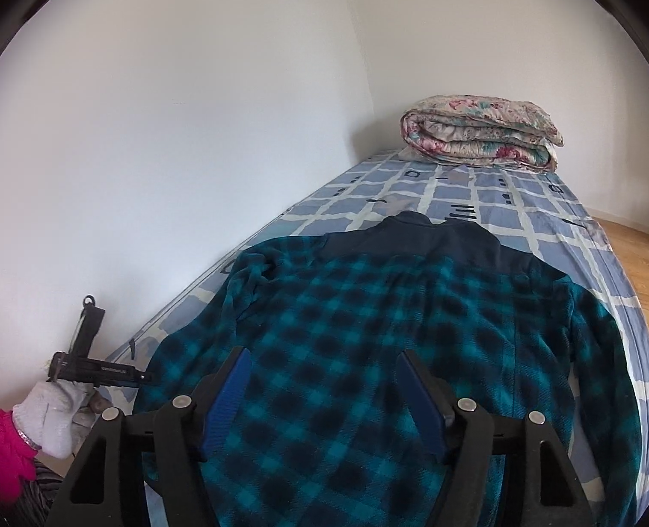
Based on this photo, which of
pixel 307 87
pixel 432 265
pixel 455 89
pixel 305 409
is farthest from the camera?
pixel 455 89

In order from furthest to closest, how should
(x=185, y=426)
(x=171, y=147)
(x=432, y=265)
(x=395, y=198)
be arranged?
(x=395, y=198)
(x=171, y=147)
(x=432, y=265)
(x=185, y=426)

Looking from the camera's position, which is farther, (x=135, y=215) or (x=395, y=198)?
(x=395, y=198)

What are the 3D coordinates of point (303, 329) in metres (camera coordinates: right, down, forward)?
(-0.030, 0.095, 0.370)

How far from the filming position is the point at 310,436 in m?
0.237

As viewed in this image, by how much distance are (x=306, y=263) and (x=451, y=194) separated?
520 millimetres

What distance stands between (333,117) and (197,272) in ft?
3.093

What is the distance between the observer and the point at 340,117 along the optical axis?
1.175 metres

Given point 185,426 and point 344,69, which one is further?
point 344,69

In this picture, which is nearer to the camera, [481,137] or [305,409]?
[305,409]

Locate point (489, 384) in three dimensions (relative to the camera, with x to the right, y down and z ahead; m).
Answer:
(0.174, 0.124, 0.215)

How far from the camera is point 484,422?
59 mm

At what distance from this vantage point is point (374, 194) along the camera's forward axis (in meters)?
0.814

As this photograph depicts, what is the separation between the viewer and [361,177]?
3.406 ft

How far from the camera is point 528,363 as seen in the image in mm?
224

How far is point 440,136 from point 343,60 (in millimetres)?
729

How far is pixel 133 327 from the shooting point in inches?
19.20

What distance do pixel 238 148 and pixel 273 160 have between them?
0.515ft

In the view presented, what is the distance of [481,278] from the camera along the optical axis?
14.60 inches

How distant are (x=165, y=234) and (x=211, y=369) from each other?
388 millimetres

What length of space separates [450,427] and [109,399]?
543mm

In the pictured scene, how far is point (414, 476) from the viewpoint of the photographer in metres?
0.174

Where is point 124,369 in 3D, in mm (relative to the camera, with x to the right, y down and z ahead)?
(-266, 135, 255)
